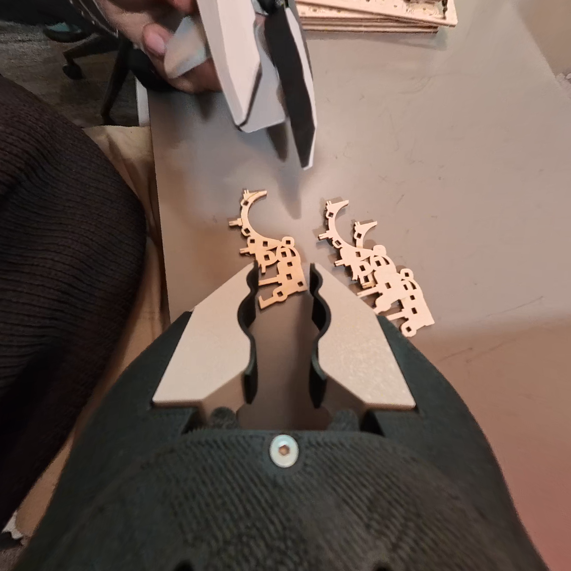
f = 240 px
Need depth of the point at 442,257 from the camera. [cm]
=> 17.5
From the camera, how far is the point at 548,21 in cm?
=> 27.4
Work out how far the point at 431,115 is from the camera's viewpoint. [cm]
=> 21.6
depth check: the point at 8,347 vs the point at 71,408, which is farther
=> point at 71,408
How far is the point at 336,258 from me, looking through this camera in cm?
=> 16.8
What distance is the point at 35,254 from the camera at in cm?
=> 15.0
